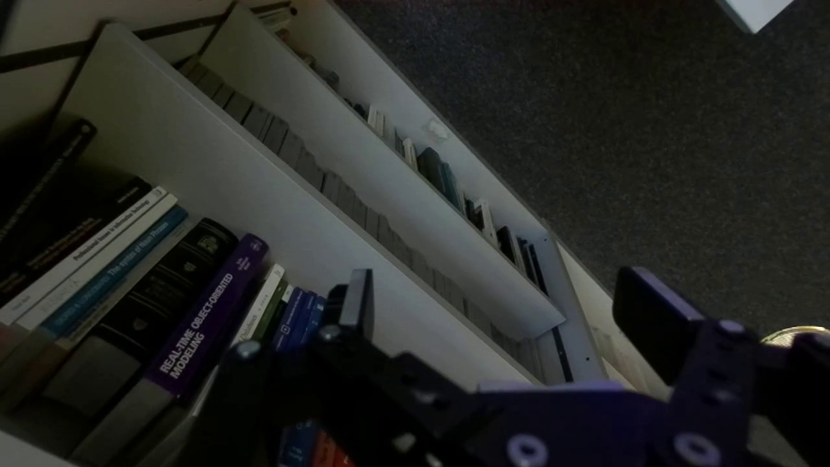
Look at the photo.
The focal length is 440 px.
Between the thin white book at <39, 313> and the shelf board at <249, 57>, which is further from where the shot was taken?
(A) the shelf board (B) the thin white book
(A) the shelf board
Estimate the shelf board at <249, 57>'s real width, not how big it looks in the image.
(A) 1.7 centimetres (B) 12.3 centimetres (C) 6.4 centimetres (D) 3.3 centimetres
(B) 12.3 centimetres
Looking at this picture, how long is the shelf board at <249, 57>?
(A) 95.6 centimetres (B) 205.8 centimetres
(A) 95.6 centimetres
